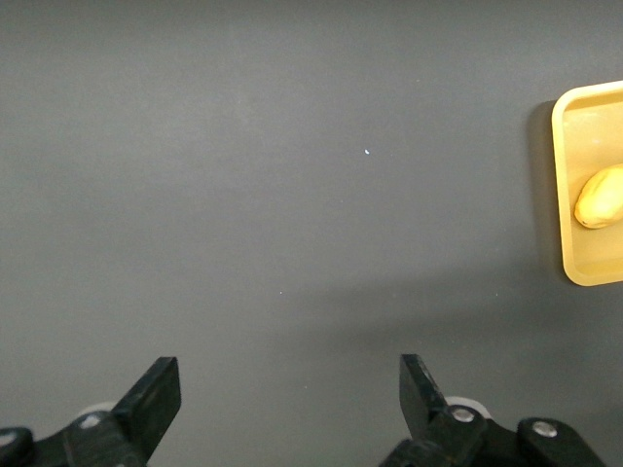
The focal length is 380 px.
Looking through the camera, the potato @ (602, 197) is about 0.482 m away.
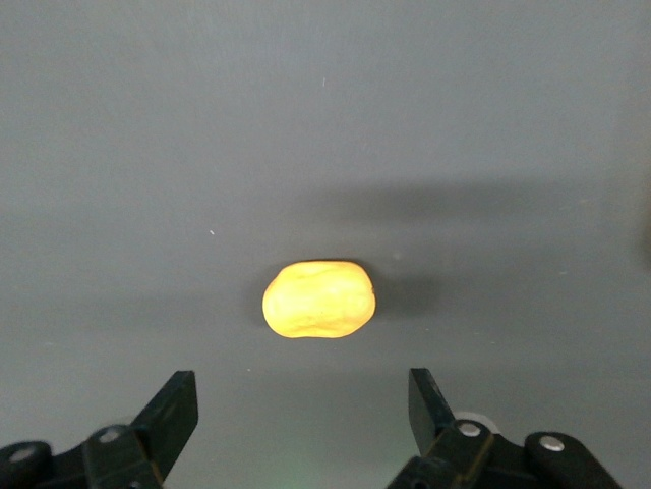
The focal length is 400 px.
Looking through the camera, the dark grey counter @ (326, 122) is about 0.304 m away.
